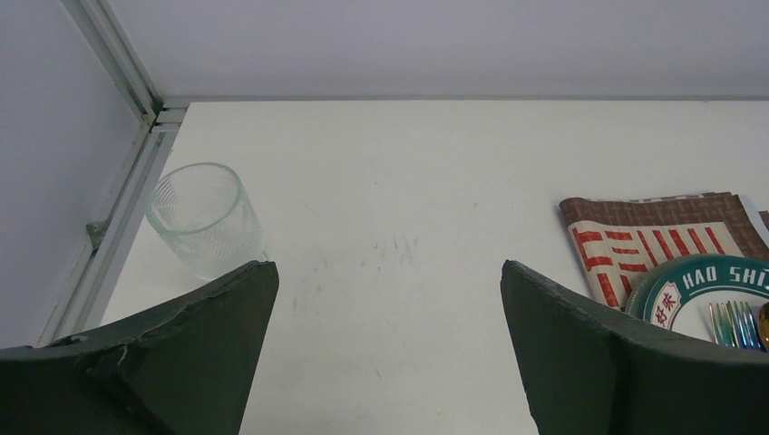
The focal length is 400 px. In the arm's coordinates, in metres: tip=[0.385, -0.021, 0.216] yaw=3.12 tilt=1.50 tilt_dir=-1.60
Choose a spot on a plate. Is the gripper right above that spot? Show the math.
Plate: at (708, 278)
Going straight down, the gripper lands at: (379, 390)
Gap right in the picture ~ 0.284 m
Gap up in the picture ~ 0.083 m
Picture right, in the arm's axes = (cos(yaw), sin(yaw)) = (cos(3.12), sin(3.12)) = (-1.000, 0.022)
Picture up, in the arm's axes = (-sin(yaw), cos(yaw)) = (-0.022, -1.000)
Move = gap right * picture right + gap up * picture up = 0.284 * (-1.000, 0.022) + 0.083 * (-0.022, -1.000) = (-0.286, -0.077) m
Goal = tip + move = (0.385, -0.021) + (-0.286, -0.077) = (0.099, -0.098) m
Distance to move = sqrt((-0.286)**2 + (-0.077)**2) = 0.296 m
Lined up (within 0.02 m)? 0.296 >= 0.02, so no
